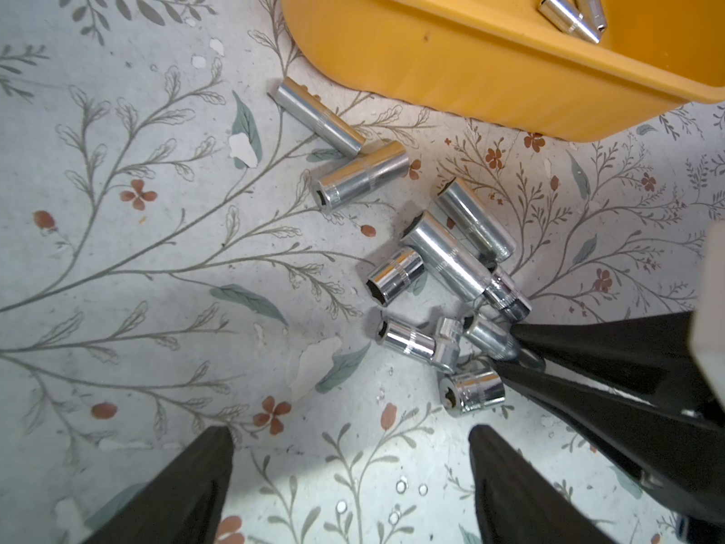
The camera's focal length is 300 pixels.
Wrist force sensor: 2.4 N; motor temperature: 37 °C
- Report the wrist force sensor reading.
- 2.4 N
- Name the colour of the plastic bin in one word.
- Yellow
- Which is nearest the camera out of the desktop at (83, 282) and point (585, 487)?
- point (585, 487)
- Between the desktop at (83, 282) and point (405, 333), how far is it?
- 0.132m
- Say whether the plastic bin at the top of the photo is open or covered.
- Open
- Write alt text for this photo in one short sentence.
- Shiny metal sockets lie scattered on a floral-patterned surface beside a plastic bin and black gripper fingers.
